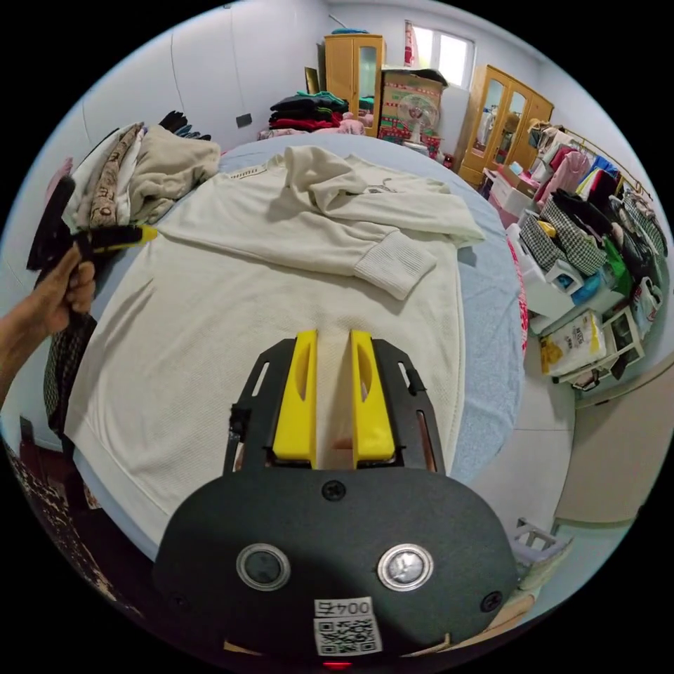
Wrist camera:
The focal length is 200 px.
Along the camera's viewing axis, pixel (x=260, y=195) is 29.7cm out.
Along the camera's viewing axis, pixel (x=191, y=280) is 22.2cm out.
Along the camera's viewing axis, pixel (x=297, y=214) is 25.7cm out.
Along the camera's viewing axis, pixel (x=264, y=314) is 19.5cm out.
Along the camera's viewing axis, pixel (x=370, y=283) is 20.4cm out.
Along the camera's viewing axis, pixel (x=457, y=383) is 15.6cm out.
